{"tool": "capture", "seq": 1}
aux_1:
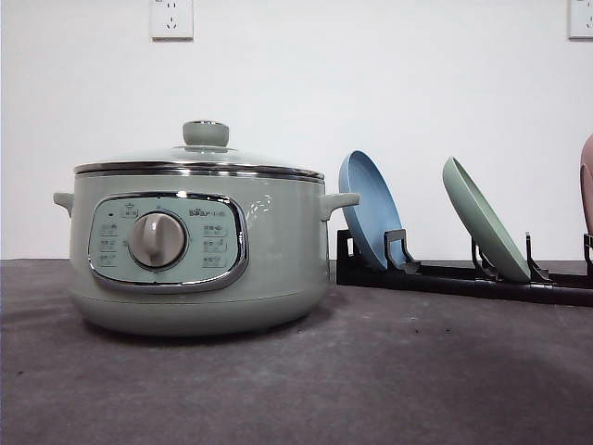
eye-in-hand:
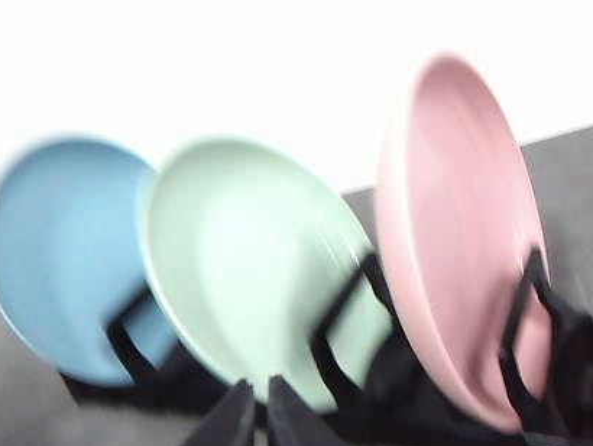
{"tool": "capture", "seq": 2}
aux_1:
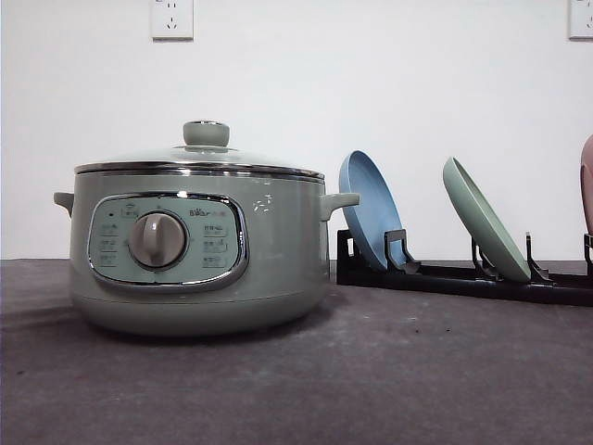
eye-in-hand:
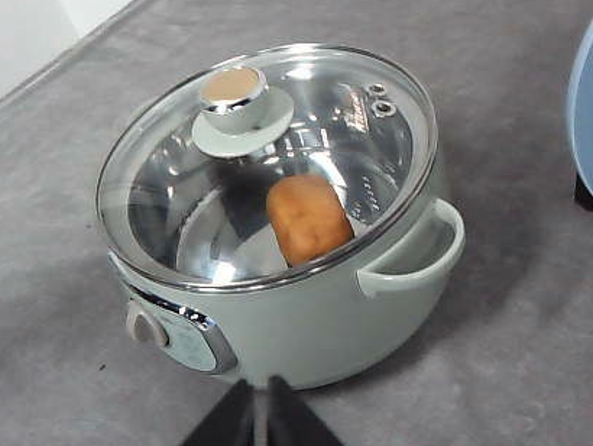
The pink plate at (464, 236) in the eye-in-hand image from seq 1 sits 37.5 centimeters from the camera.
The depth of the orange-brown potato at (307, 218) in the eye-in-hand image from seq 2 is 45.0 centimeters.
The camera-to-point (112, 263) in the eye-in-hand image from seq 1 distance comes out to 53.6 centimeters.
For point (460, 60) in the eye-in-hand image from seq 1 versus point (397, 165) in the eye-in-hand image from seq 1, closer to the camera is point (397, 165) in the eye-in-hand image from seq 1.
